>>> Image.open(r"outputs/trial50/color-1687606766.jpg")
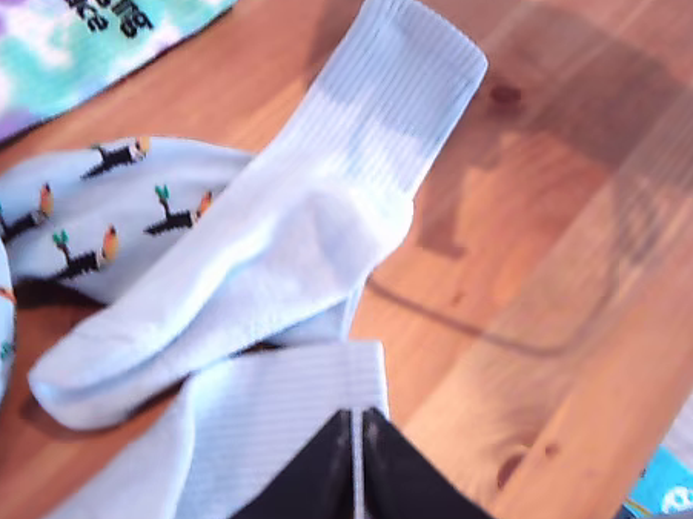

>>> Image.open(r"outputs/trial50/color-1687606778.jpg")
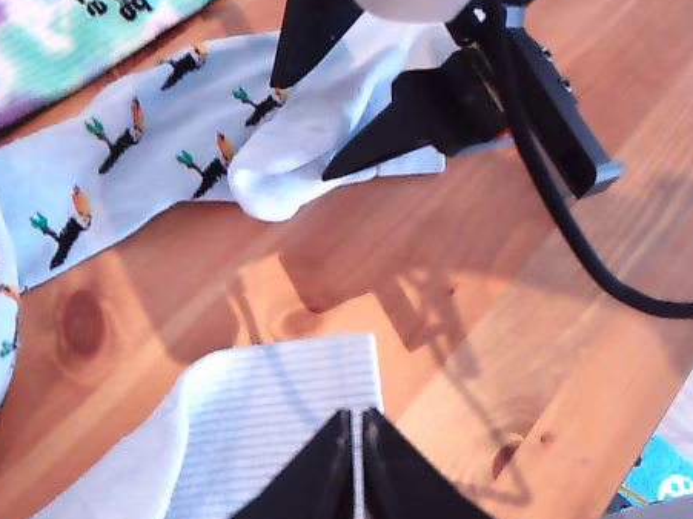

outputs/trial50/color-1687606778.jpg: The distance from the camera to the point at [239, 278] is 277 millimeters.
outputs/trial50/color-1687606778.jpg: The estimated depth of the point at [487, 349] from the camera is 292 millimeters.
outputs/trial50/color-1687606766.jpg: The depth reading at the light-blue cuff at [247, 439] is 249 millimeters.
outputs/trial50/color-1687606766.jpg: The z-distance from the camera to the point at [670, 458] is 1037 millimeters.
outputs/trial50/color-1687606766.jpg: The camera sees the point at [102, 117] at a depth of 292 millimeters.
